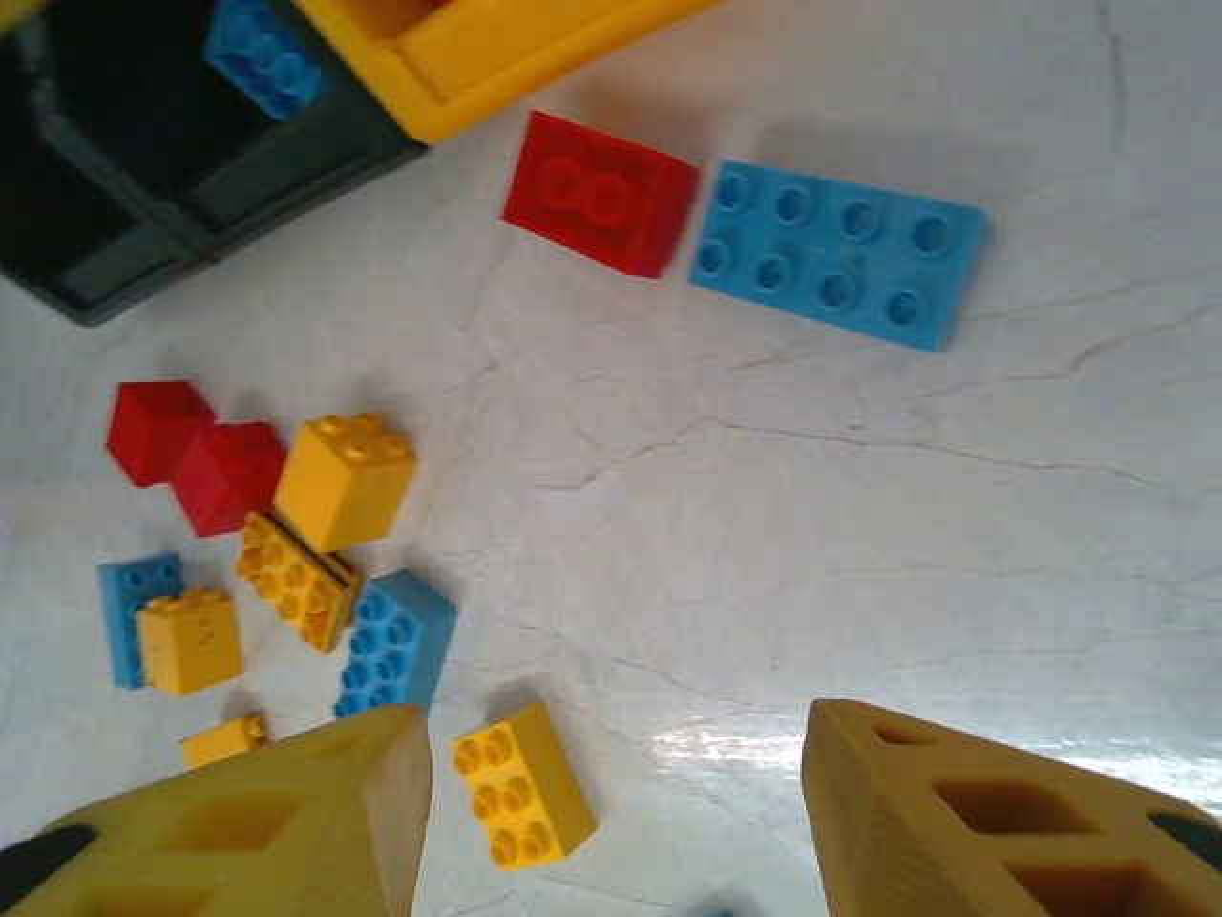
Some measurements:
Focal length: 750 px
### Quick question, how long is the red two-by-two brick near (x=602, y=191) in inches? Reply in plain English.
Tip to tip, the red two-by-two brick near (x=602, y=191) measures about 2.0 in.

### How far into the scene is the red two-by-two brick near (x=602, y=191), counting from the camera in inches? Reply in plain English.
In this image, the depth of the red two-by-two brick near (x=602, y=191) is roughly 8.0 in.

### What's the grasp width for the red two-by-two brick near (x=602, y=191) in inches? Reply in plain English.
The red two-by-two brick near (x=602, y=191) has a width of 1.2 in.

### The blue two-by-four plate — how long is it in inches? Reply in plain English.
The longest side of the blue two-by-four plate is approximately 2.5 in.

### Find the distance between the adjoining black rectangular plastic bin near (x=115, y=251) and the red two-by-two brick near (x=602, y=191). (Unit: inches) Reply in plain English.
The red two-by-two brick near (x=602, y=191) lies at a distance from the adjoining black rectangular plastic bin of about 9.1 in.

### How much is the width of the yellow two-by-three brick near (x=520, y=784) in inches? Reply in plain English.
Measured across, the yellow two-by-three brick near (x=520, y=784) comes to 1.5 in.

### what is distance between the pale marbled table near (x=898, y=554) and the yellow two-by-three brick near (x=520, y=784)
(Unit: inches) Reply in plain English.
From the pale marbled table to the yellow two-by-three brick near (x=520, y=784) it is 5.7 in.

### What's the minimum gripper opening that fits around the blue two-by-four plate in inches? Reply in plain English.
The blue two-by-four plate measures 1.2 in across.

